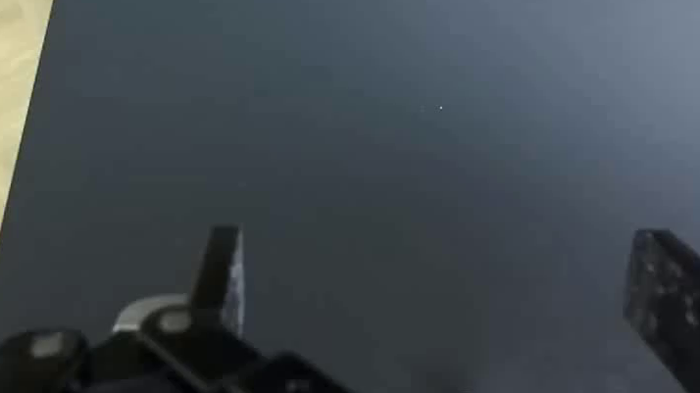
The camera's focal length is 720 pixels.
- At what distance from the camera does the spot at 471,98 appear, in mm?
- Approximately 586 mm.
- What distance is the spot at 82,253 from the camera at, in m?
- Approximately 0.678 m.
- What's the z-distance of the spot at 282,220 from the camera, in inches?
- Approximately 25.0 in.
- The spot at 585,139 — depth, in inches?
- Approximately 22.8 in.
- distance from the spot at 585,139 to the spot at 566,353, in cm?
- Approximately 18.0 cm.
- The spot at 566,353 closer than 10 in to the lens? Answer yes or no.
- No.
